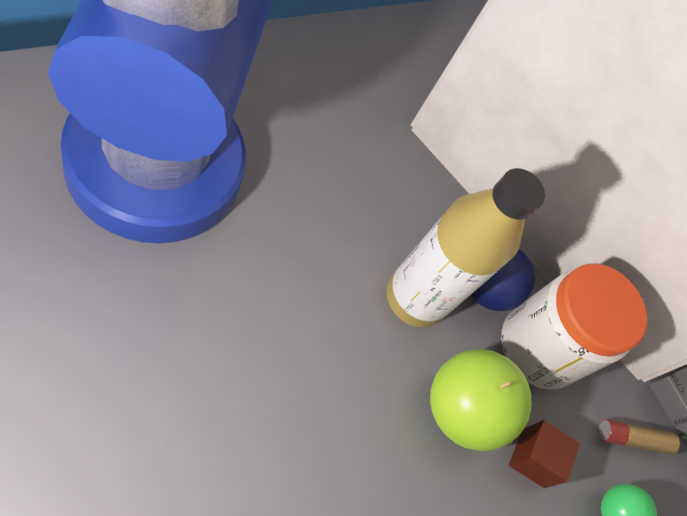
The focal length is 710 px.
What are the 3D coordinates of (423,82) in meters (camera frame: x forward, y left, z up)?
(0.704, -0.080, 0.174)

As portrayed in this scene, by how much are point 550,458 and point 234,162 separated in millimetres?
330

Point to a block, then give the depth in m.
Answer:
(544, 454), 0.530 m

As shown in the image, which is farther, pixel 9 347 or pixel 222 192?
pixel 222 192

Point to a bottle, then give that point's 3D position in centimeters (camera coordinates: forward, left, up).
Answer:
[464,248], at (47.5, -8.1, 0.6)

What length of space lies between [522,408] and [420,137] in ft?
0.918

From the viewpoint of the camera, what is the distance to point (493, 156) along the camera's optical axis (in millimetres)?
613

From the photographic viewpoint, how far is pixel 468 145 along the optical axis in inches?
24.74

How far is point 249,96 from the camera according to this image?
63.5 centimetres

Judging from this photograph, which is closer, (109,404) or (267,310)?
(109,404)

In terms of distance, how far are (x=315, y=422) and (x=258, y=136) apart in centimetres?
25.2

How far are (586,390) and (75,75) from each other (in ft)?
1.525

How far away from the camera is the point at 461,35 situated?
0.749 metres

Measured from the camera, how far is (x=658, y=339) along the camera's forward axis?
0.583 m

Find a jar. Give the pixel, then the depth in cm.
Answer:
[574, 326], 51.0 cm

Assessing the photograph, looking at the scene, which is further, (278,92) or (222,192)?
(278,92)

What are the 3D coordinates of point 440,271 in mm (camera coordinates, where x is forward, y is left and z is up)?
(506, -69, -9)

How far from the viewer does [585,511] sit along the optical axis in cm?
55.6

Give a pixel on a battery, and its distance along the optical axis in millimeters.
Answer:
(638, 437), 578 millimeters

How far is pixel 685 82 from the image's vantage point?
1.494ft

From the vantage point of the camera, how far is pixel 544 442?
0.534m
